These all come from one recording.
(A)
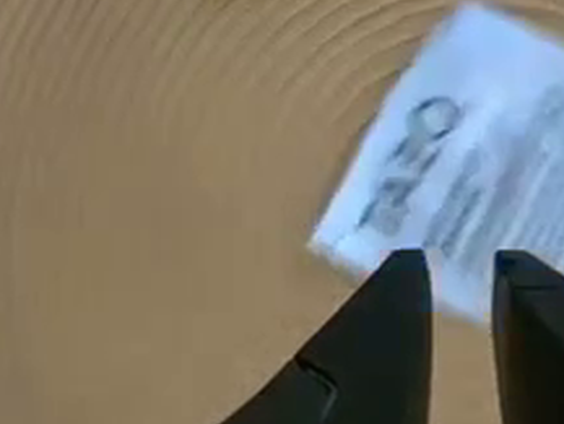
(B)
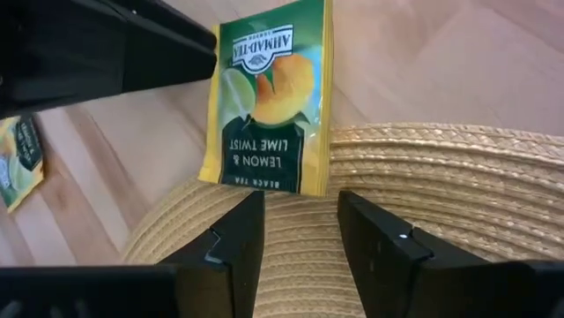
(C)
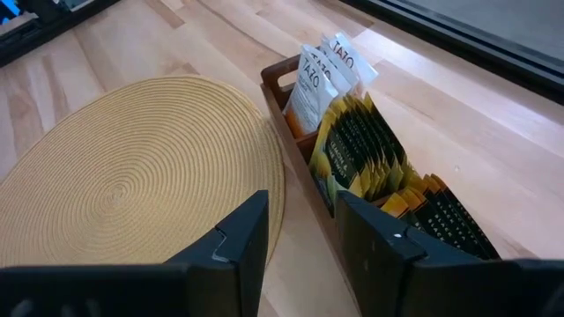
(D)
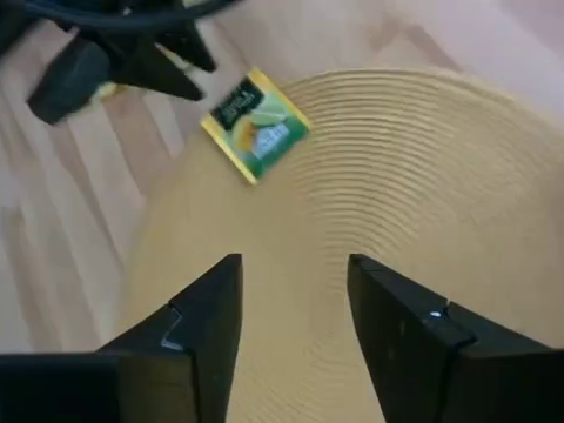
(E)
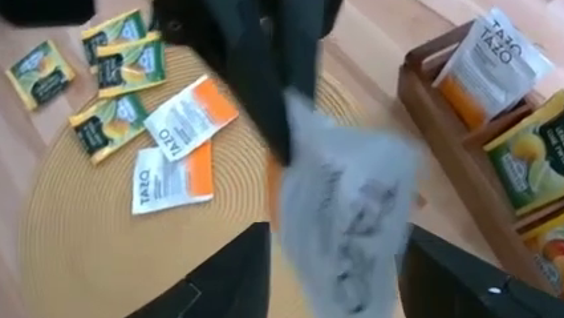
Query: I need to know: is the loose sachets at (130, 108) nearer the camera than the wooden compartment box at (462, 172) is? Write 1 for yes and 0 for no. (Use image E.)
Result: 0
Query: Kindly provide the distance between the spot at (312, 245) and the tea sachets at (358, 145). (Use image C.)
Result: 10.0 cm.
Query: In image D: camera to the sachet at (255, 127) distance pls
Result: 30.5 cm.
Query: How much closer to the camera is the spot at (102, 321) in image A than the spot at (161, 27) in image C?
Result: 26.7 cm.
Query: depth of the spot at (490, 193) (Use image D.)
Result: 24.3 cm.
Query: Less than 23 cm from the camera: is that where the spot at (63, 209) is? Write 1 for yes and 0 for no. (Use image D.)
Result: 0
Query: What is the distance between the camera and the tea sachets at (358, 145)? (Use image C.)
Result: 19.5 cm.
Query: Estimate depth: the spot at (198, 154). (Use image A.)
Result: 21.3 cm.
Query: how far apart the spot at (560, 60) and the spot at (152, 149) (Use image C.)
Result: 43.1 cm.
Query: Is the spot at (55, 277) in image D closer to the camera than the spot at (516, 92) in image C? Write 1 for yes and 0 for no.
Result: 0
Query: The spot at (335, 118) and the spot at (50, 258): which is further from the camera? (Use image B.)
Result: The spot at (50, 258).
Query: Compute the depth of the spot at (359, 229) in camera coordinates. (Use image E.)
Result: 10.2 cm.
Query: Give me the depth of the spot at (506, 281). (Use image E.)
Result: 7.2 cm.
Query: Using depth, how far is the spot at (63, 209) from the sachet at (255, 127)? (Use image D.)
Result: 20.9 cm.
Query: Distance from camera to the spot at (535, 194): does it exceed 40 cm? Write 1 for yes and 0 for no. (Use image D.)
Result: 0
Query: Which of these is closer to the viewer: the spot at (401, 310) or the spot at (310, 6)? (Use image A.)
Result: The spot at (401, 310).
